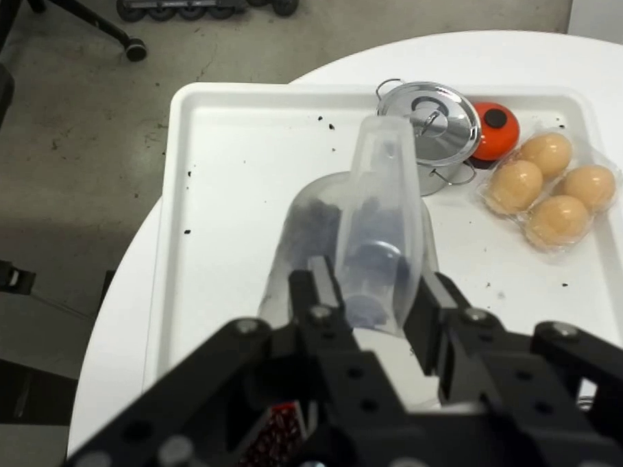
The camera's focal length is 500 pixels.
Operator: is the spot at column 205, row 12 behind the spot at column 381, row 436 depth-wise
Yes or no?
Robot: yes
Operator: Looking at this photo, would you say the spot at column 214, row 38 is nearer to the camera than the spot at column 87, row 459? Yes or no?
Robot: no
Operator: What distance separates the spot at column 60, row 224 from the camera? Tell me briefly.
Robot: Its depth is about 124.6 centimetres.
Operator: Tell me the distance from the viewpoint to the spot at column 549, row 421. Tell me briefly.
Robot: It's about 8.9 centimetres away.
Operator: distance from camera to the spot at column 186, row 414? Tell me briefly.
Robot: 9.0 centimetres.
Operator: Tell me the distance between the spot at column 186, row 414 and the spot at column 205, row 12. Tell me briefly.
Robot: Around 159.1 centimetres.
